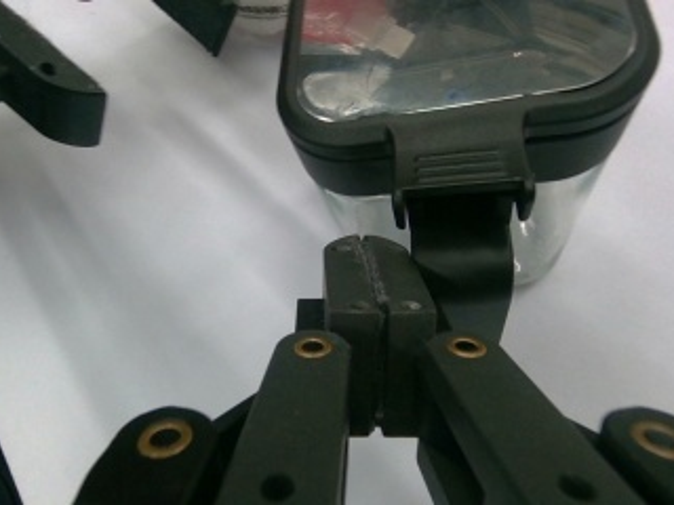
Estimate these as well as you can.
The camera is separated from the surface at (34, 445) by 17.4 cm.
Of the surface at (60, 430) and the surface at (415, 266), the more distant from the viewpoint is the surface at (60, 430).
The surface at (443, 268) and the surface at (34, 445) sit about 17.9 cm from each other.
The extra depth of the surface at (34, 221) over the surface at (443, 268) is 14.5 cm.
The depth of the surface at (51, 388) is 18.4 cm.
